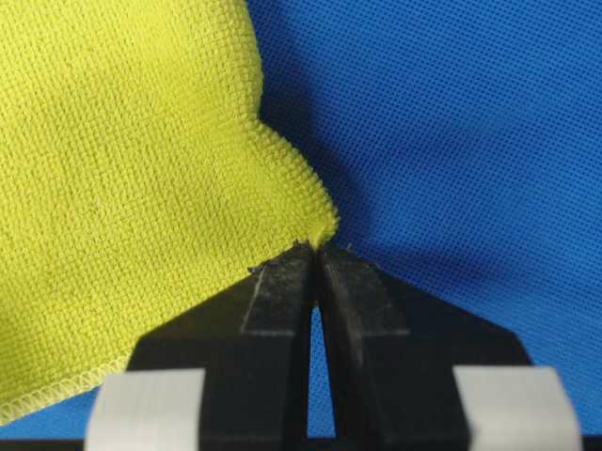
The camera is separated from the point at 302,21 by 171 millimeters.
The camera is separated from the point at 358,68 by 171 millimeters.
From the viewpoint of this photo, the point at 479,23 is 169 millimeters away.
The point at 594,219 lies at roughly 172 millimeters from the camera.
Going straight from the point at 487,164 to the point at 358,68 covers 45 millimeters.
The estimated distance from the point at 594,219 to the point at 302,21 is 99 millimeters.
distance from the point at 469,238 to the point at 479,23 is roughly 60 millimeters
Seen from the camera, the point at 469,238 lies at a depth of 175 millimeters.
